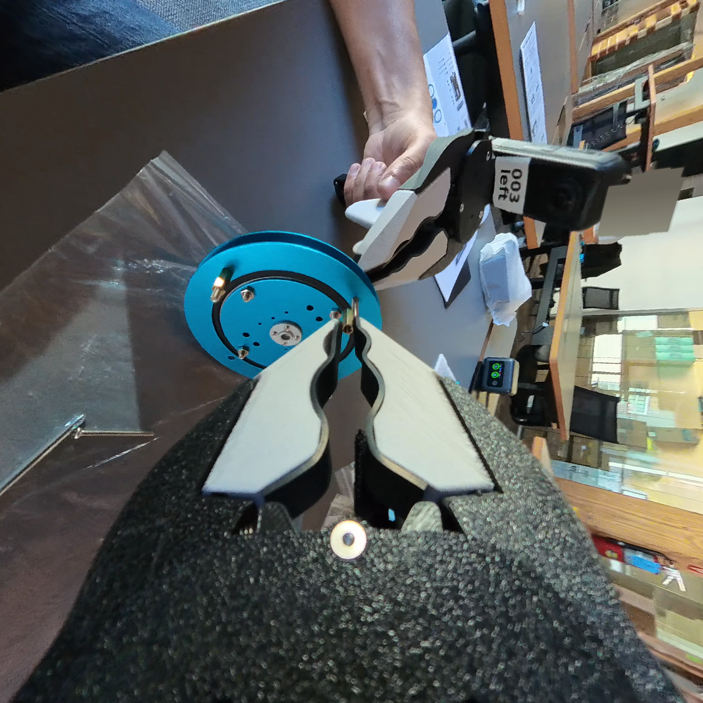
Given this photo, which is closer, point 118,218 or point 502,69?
point 118,218

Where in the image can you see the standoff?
[347,323]

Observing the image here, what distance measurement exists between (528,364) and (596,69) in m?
6.05

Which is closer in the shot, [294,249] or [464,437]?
[464,437]

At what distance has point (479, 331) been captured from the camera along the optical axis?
62.5cm

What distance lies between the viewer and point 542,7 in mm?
969

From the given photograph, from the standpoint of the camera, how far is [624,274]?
15.684ft

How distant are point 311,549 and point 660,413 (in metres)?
5.31

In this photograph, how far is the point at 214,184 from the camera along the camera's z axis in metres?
0.21

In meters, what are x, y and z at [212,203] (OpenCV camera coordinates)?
(-0.098, -0.105, 0.208)

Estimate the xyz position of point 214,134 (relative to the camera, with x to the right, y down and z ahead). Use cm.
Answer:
(-9.7, -15.4, 20.8)

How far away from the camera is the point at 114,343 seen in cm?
17.0

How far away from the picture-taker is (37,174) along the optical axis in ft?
0.48

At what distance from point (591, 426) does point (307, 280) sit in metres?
2.84

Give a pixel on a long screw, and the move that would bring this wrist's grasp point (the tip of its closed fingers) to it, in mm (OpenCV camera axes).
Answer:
[114, 432], offset (-134, 62, 16)

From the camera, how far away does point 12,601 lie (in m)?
0.14

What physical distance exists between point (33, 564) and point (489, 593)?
0.718 feet

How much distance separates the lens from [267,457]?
70 millimetres
